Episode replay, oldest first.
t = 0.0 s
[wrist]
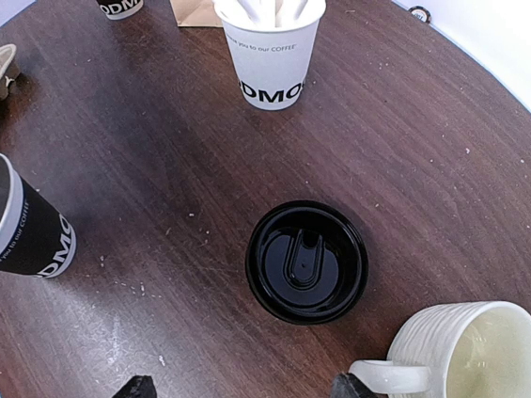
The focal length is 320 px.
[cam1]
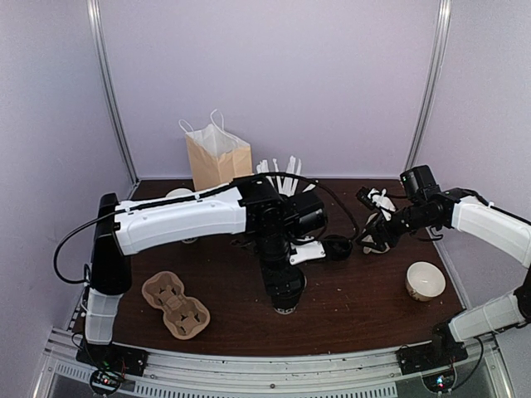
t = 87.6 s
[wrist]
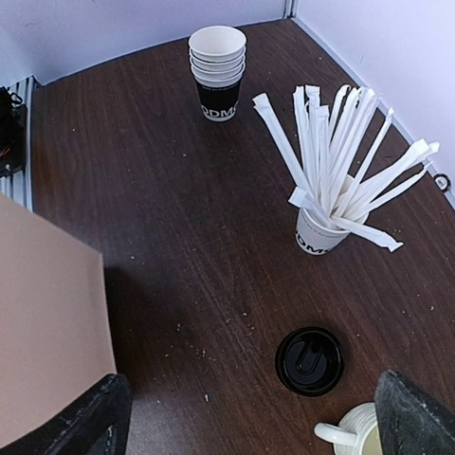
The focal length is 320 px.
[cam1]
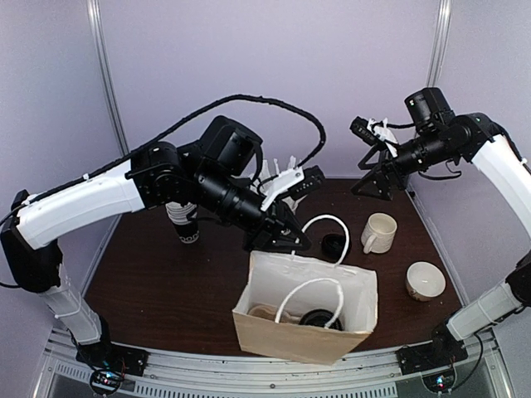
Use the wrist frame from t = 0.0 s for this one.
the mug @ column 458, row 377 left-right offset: right by 179 mm
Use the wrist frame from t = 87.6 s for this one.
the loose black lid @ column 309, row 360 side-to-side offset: right by 76 mm
